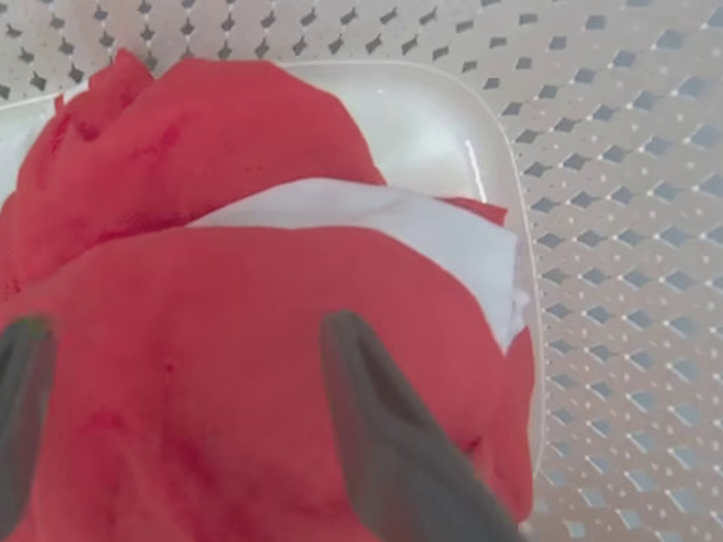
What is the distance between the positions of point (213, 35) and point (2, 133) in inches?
3.37

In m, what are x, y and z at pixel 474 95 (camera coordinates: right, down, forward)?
(0.038, -0.062, 0.262)

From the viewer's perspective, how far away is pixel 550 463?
0.962 feet

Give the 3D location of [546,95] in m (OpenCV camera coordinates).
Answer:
(0.059, -0.058, 0.250)

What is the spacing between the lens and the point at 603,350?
274mm

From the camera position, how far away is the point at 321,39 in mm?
221

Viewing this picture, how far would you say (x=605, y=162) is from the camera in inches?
9.98

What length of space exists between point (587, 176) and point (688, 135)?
4.2cm

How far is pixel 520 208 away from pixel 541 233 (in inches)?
0.49

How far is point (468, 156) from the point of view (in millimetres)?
285

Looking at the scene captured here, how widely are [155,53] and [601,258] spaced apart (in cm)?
17.0

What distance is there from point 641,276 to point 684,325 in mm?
22

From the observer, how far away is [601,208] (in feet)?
0.863

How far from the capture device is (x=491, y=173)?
0.940 feet

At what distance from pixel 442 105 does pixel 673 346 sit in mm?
113

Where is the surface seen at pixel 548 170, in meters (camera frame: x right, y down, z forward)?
(0.065, -0.036, 0.273)

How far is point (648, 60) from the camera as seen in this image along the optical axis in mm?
216

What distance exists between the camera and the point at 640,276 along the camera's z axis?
0.255 metres
